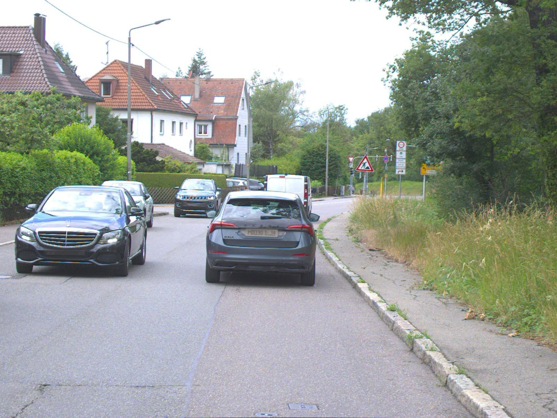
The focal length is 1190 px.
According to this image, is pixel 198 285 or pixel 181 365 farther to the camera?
pixel 198 285

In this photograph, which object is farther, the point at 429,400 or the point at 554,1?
the point at 554,1

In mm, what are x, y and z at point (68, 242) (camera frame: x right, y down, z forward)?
(-3301, 530, 18767)

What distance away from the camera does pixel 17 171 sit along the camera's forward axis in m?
33.0

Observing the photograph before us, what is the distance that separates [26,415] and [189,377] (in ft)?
6.25

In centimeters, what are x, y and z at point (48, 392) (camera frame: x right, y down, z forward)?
(-170, 135, 881)

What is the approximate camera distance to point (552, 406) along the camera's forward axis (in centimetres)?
825

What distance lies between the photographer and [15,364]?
10.1 metres

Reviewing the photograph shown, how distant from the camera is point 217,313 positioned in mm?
14309

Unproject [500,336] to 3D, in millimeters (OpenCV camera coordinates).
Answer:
(2294, 1304, 12326)

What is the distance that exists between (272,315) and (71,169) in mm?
26655

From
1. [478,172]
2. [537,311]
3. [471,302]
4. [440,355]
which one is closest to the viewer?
[440,355]

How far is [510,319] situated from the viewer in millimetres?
13284

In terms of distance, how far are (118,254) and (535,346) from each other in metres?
8.87

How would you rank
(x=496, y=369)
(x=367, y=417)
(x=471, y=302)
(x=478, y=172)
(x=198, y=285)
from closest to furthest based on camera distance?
(x=367, y=417)
(x=496, y=369)
(x=471, y=302)
(x=198, y=285)
(x=478, y=172)

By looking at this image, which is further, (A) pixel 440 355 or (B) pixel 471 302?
(B) pixel 471 302

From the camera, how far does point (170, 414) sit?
8.12 meters

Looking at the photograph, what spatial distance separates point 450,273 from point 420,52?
4136cm

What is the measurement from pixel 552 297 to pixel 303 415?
15.9 ft

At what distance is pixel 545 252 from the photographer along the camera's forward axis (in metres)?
12.9

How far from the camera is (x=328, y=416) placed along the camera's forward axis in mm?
8168

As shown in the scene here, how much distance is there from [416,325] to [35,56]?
6471cm

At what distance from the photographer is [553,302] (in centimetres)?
1217
